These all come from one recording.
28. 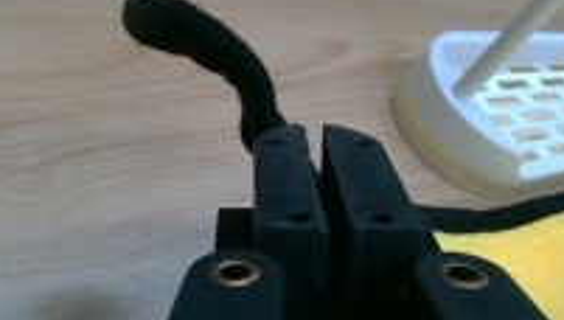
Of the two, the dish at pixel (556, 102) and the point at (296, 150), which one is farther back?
The dish at pixel (556, 102)
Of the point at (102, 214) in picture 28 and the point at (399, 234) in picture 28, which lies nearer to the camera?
The point at (399, 234) in picture 28
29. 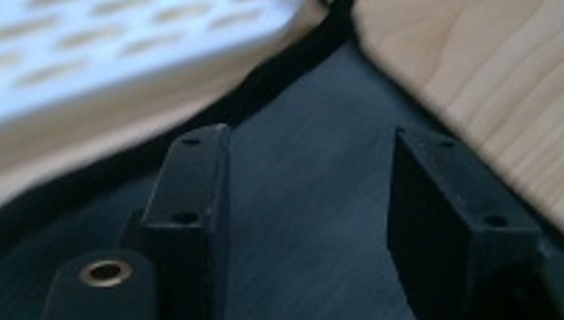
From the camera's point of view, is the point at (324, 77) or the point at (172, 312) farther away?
The point at (324, 77)
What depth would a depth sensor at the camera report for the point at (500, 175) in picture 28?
22.3 centimeters
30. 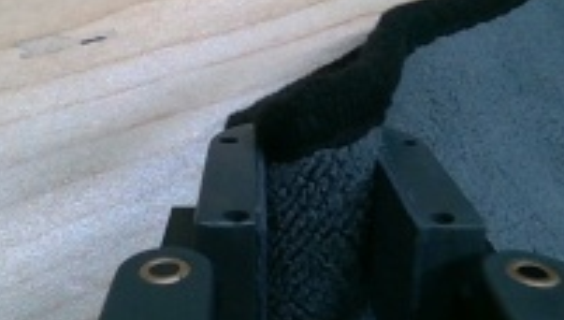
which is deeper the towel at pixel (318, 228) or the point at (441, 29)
The point at (441, 29)
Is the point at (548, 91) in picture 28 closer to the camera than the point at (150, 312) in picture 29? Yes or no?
No
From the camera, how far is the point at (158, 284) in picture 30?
6.7 centimeters
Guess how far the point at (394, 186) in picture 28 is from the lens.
8.9 centimeters
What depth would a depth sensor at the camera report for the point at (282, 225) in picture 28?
7.8 centimeters
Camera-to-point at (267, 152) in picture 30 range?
9.9 centimeters
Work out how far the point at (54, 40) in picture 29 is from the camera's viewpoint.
16.8 centimeters
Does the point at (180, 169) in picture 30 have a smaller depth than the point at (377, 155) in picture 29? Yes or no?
Yes
